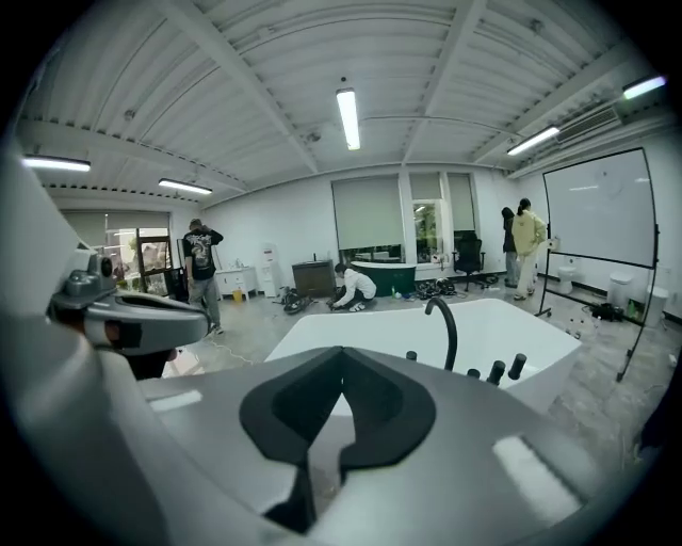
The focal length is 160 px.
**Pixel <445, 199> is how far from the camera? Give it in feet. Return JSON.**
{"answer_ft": 9.7}

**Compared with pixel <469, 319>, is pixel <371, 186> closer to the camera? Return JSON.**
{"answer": false}

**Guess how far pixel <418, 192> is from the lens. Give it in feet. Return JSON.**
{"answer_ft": 10.1}

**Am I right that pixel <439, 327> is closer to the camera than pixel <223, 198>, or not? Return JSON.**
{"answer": true}

